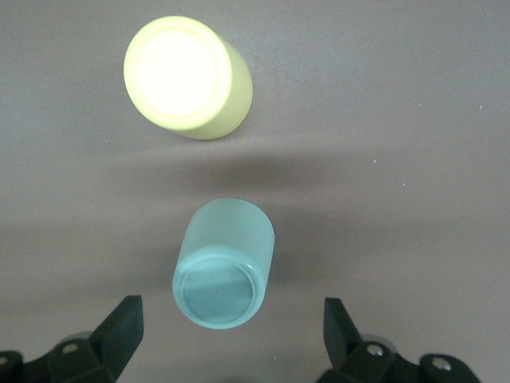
The separation between the fingertips and the yellow cup at (187, 76) measures 122 mm.
The separation between the fingertips and the pale green cup at (224, 264) measures 25 mm.
